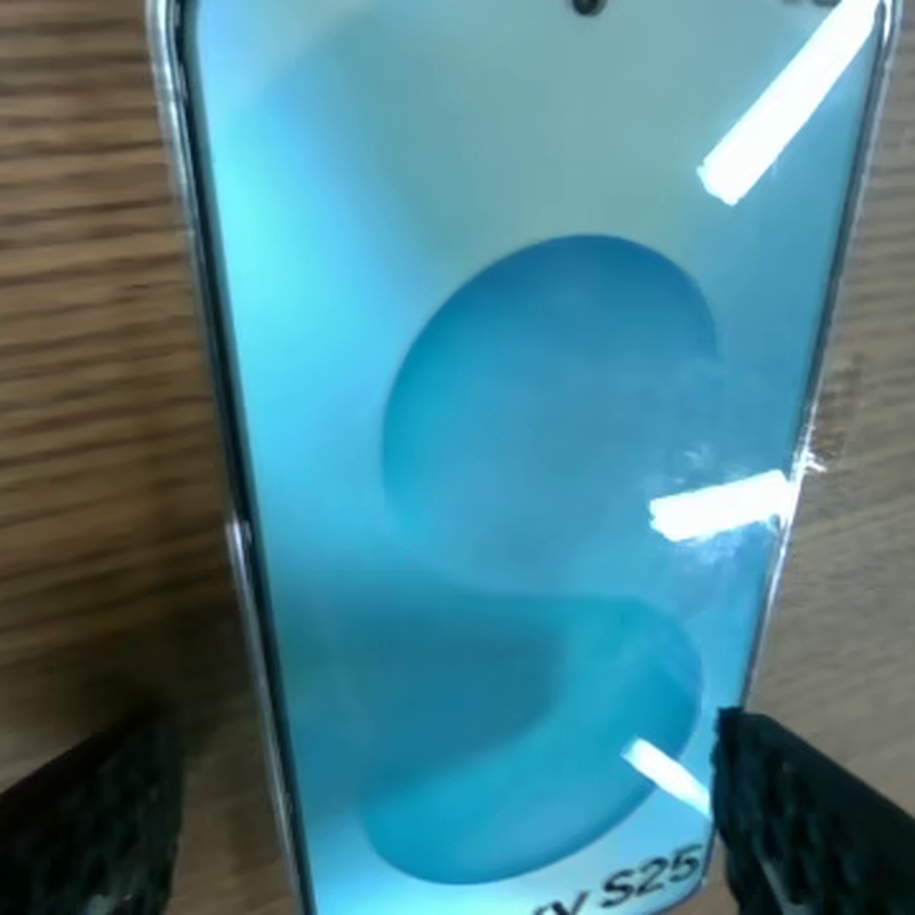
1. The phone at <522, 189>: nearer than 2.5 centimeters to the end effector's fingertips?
No.
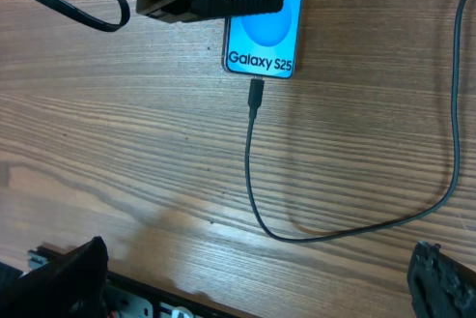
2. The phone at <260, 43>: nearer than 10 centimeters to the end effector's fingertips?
No.
